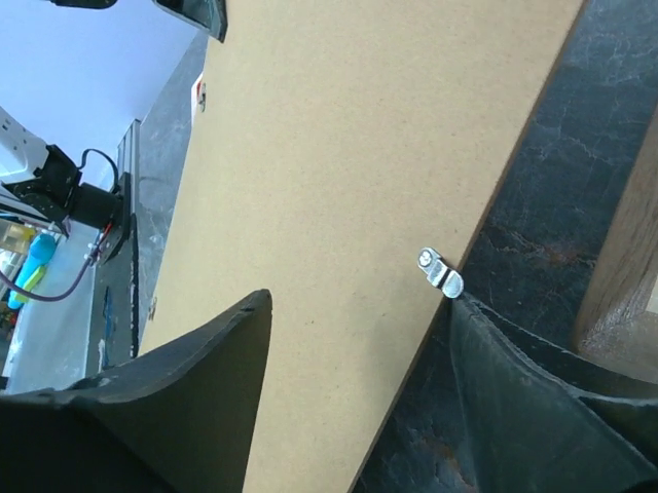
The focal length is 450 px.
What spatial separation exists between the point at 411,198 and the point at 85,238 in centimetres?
86.9

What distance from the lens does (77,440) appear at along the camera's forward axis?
5.3 centimetres

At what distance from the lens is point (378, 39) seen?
0.574ft

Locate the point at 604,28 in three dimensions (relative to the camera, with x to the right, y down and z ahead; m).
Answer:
(0.133, -0.106, 0.203)

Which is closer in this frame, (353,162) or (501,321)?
(501,321)

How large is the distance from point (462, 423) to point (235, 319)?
125 mm

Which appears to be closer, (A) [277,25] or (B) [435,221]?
(B) [435,221]

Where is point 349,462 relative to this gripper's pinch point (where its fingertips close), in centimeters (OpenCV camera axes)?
(-0.2, 6.3, 1.6)

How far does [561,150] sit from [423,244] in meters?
0.105

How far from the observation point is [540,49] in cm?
11.2

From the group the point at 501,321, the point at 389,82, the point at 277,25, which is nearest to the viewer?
the point at 501,321

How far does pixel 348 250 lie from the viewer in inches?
6.98

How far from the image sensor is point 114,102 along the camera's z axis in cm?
93.3

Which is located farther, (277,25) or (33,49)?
(33,49)

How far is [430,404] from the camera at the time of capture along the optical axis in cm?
20.4

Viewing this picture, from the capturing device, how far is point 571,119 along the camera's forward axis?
0.657 feet

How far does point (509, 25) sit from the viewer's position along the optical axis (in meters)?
0.122

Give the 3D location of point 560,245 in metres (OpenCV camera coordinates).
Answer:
(0.100, 0.000, 0.183)

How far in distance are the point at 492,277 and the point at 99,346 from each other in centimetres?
52.8

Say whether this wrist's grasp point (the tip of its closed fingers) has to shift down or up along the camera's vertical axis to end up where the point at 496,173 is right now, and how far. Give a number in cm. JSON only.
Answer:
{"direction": "up", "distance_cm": 3.8}

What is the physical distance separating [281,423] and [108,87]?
90.9 cm

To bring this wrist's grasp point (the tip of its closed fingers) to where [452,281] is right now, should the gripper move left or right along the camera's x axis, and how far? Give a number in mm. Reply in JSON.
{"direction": "right", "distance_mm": 27}

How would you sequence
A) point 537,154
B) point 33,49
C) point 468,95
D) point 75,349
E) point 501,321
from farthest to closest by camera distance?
point 33,49 → point 75,349 → point 537,154 → point 468,95 → point 501,321

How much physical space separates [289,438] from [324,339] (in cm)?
5.3

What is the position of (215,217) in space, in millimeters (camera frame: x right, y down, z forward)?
(-77, -20, 312)

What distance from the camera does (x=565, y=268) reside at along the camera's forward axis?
0.178 m

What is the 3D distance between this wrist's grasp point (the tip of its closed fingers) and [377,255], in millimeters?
21
